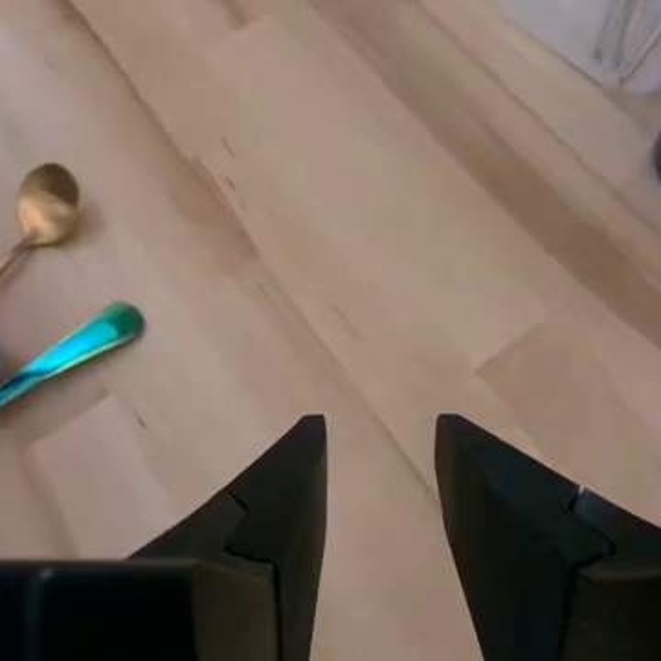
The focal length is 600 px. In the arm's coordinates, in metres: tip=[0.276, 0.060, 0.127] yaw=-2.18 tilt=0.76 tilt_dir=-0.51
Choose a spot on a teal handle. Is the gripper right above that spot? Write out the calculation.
Teal handle: pixel (114, 327)
Going straight down, the gripper lands at: (392, 516)
Offset right in the picture ≈ -0.124 m
Offset up in the picture ≈ 0.082 m
Picture right, in the arm's axes = (cos(yaw), sin(yaw)) = (cos(-2.18), sin(-2.18)) = (-0.572, -0.820)
Picture up, in the arm's axes = (-sin(yaw), cos(yaw)) = (0.820, -0.572)
Move = offset right * picture right + offset up * picture up = -0.124 * (-0.572, -0.820) + 0.082 * (0.820, -0.572) = (0.138, 0.055) m
New position = tip + move = (0.276, 0.060) + (0.138, 0.055) = (0.414, 0.115) m
Distance to move = sqrt(0.138^2 + 0.055^2) = 0.149 m
Lined up (within 0.02 m)? 0.149 >= 0.02, so no
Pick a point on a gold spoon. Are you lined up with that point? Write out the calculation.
Gold spoon: pixel (50, 191)
Going straight down, the gripper lands at: (392, 516)
Offset right in the picture ≈ -0.162 m
Offset up in the picture ≈ 0.150 m
Picture right, in the arm's axes = (cos(yaw), sin(yaw)) = (cos(-2.18), sin(-2.18)) = (-0.572, -0.820)
Picture up, in the arm's axes = (-sin(yaw), cos(yaw)) = (0.820, -0.572)
Move = offset right * picture right + offset up * picture up = -0.162 * (-0.572, -0.820) + 0.150 * (0.820, -0.572) = (0.216, 0.047) m
New position = tip + move = (0.276, 0.060) + (0.216, 0.047) = (0.492, 0.107) m
Distance to move = sqrt(0.216^2 + 0.047^2) = 0.221 m
Lined up (within 0.02 m)? 0.221 >= 0.02, so no
